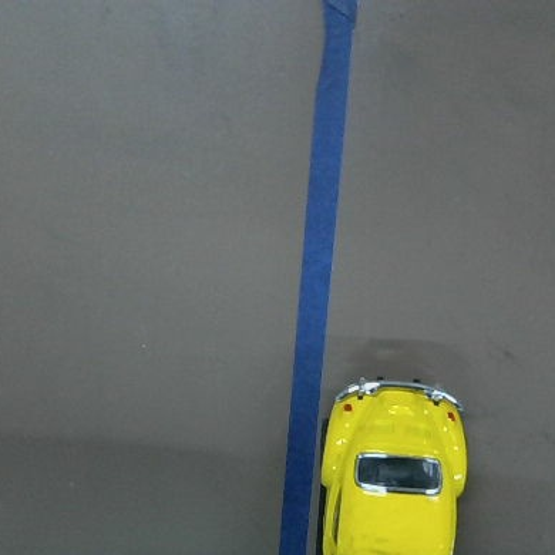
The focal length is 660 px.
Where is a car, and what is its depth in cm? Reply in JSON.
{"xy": [394, 440], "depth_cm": 20.2}
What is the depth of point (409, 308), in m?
0.221
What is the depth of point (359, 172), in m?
0.213
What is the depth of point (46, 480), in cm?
24.6
